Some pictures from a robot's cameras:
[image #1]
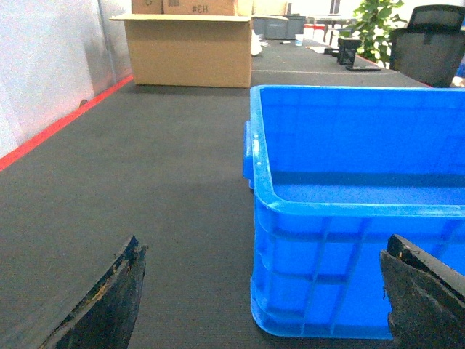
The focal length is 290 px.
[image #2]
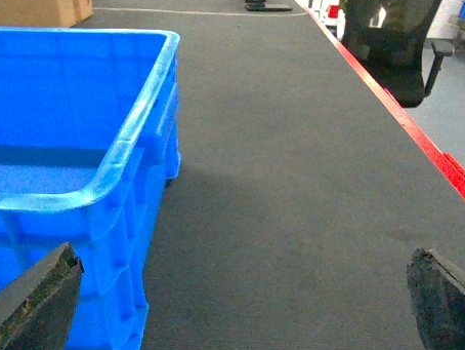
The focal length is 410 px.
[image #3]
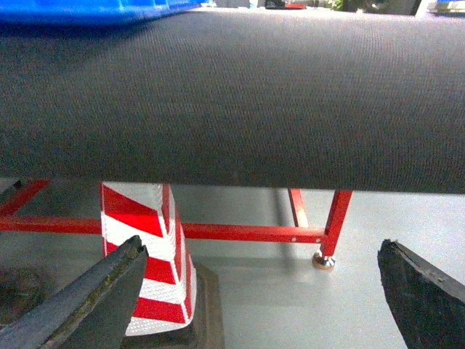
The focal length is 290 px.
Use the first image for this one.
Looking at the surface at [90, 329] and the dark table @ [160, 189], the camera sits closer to the surface at [90, 329].
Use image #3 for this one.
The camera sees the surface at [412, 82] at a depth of 142 mm.
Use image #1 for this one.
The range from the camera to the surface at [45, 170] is 575 mm.
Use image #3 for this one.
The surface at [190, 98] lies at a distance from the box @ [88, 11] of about 56 mm.
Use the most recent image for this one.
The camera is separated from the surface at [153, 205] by 589 mm.
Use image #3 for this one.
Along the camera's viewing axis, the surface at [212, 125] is 136 mm out.
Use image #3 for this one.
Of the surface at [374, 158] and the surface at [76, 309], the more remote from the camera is the surface at [374, 158].
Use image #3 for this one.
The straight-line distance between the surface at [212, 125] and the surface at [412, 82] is 100 mm.
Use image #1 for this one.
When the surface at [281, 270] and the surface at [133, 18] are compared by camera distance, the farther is the surface at [133, 18].
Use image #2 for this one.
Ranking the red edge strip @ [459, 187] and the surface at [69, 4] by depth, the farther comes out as the surface at [69, 4].
